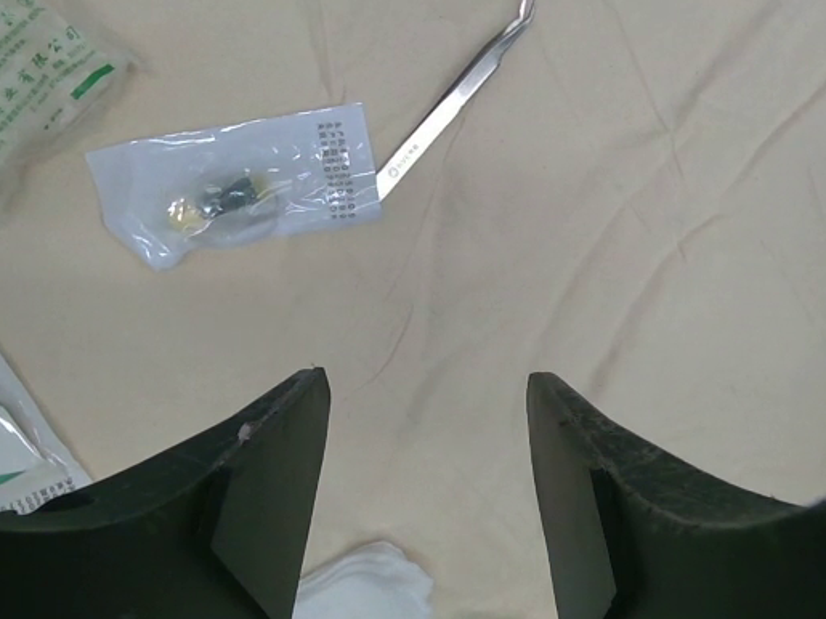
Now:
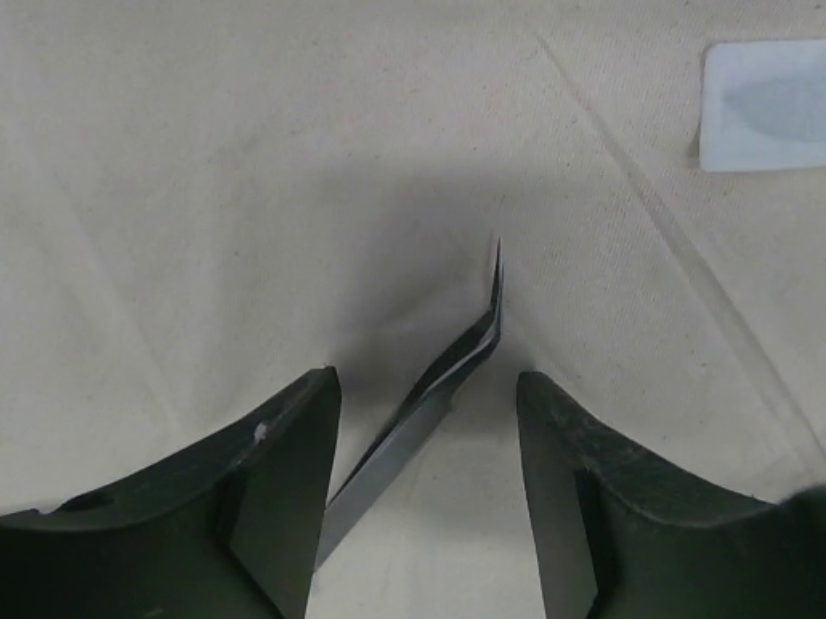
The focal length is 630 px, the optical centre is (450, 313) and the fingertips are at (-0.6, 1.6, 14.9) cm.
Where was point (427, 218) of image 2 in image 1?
out of view
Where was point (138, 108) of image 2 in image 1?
out of view
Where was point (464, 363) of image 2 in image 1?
[511, 35]
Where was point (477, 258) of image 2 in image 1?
out of view
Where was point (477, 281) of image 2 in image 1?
[510, 1]
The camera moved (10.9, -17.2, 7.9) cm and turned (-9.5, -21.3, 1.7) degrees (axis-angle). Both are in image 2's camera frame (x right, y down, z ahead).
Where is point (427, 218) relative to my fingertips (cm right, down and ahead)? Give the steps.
In image 1: out of view, so can't triangulate
Estimated depth: about 13.5 cm
Right of the camera = (x - centre x) * depth / focal length = (427 - 450) * 13.5 / 630 = -0.5 cm
Down from the camera = (y - centre y) * depth / focal length = (218 - 313) * 13.5 / 630 = -2.0 cm
From the fingertips = (right, down, depth) - fingertips = (-0.5, -2.0, 13.5) - (-0.6, 1.6, 14.9) = (0.1, -3.6, -1.4) cm
Is that point where the fingertips would close? no
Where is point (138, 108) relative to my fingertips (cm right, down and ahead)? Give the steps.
In image 1: out of view, so can't triangulate
Estimated depth: about 13.3 cm
Right of the camera = (x - centre x) * depth / focal length = (138 - 450) * 13.3 / 630 = -6.6 cm
Down from the camera = (y - centre y) * depth / focal length = (108 - 313) * 13.3 / 630 = -4.3 cm
From the fingertips = (right, down, depth) - fingertips = (-6.6, -4.3, 13.3) - (-0.6, 1.6, 14.9) = (-6.0, -5.9, -1.6) cm
Is that point where the fingertips would close? no
